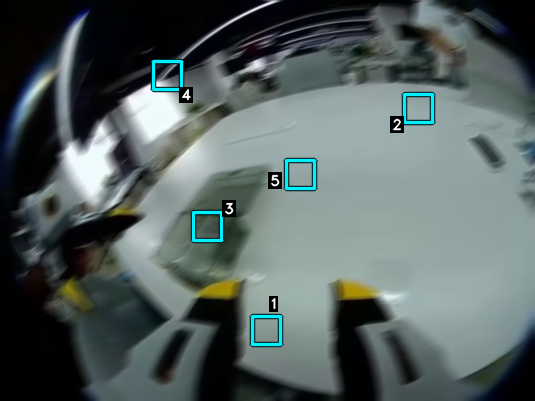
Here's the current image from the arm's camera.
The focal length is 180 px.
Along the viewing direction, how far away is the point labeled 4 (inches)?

137.1 inches

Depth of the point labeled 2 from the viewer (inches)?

15.3 inches

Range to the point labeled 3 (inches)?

10.0 inches

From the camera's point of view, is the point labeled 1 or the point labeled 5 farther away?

the point labeled 5

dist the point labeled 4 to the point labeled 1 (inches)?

251.5 inches

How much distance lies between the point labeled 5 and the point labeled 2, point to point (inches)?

19.6 inches

